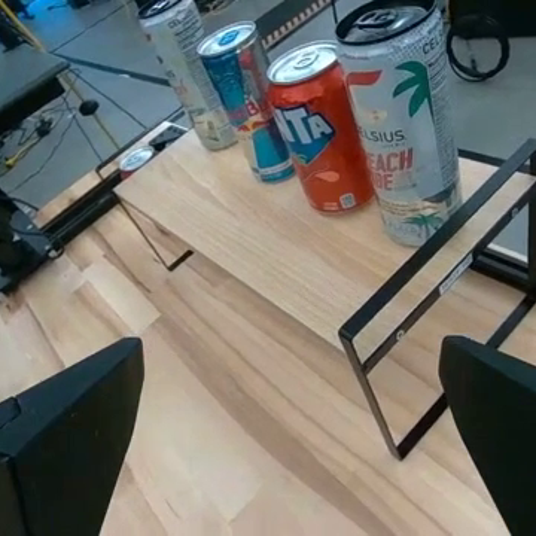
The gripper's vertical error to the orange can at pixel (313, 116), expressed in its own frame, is 3.8 cm up.
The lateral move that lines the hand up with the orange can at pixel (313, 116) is 3.1 cm to the right.
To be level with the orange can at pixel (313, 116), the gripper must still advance 25.3 cm.
